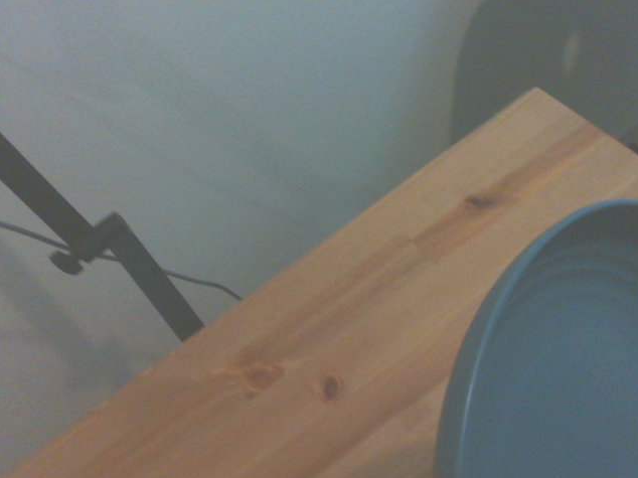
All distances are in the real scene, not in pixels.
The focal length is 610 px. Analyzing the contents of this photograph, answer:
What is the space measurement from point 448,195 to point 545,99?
0.432 ft

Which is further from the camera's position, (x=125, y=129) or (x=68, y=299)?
(x=68, y=299)

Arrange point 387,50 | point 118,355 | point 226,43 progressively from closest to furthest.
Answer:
point 226,43 → point 387,50 → point 118,355

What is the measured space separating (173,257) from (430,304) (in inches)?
19.27

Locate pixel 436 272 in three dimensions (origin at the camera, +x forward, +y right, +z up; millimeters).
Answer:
(493, 95, -27)

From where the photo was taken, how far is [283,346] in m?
0.499

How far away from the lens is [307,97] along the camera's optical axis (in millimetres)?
810

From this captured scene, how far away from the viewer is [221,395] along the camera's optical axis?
19.46 inches

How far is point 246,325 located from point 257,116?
355 millimetres

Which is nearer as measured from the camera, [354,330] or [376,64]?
[354,330]

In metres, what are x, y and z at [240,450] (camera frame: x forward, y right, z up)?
(0.464, -0.060, -0.161)

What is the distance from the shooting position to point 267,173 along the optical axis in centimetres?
85.9

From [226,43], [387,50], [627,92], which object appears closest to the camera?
[226,43]

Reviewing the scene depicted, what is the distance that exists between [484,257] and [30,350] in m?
0.664

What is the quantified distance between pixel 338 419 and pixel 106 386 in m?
0.648

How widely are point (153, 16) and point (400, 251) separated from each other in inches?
14.37

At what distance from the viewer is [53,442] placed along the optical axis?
522mm

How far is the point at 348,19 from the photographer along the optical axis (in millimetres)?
769

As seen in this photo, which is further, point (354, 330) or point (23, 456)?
point (23, 456)

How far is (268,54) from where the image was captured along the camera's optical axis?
0.741 m

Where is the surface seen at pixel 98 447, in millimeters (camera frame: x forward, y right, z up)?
(506, -183, -173)

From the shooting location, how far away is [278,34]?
2.398ft

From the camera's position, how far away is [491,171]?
0.530 m
